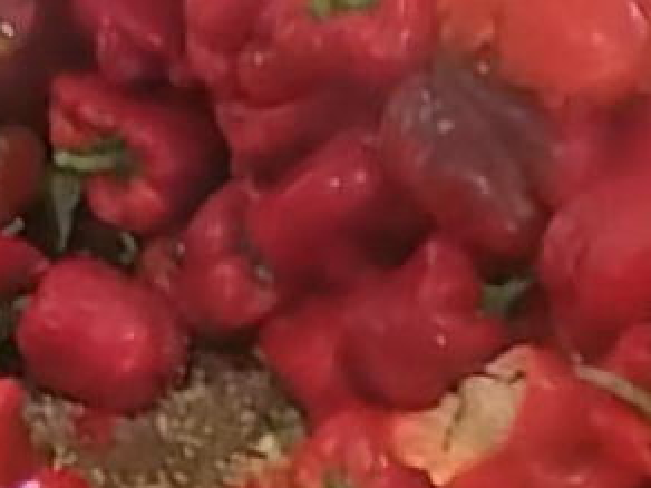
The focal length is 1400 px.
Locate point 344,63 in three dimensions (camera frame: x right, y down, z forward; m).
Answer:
(0.010, -0.095, 0.737)

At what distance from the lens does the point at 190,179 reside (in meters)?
0.845

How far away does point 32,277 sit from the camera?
2.792ft

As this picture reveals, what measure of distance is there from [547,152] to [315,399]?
207mm

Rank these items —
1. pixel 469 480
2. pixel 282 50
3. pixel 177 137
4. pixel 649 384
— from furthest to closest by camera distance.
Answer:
pixel 177 137 → pixel 282 50 → pixel 469 480 → pixel 649 384

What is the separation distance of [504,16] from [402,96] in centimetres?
6.7

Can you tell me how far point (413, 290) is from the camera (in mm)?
687

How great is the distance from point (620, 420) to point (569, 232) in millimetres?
98

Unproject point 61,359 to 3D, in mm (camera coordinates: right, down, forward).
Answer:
(-161, 71, 858)

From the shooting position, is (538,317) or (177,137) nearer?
(538,317)

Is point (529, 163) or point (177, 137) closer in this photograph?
point (529, 163)

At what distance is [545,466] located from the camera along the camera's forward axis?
64.4 cm

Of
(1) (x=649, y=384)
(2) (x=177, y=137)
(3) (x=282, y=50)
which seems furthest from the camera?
(2) (x=177, y=137)

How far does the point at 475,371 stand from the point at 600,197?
0.104m

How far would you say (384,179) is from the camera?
0.738 metres

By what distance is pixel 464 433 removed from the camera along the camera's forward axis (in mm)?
691

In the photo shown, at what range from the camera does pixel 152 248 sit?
0.894m

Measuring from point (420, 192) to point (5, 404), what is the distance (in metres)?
0.252

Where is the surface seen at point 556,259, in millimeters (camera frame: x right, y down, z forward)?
(107, 7, 646)

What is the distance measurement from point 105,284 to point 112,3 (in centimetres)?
16.9

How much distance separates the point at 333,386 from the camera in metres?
0.769

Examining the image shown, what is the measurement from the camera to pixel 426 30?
723 millimetres

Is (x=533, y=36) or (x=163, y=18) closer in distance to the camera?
(x=533, y=36)
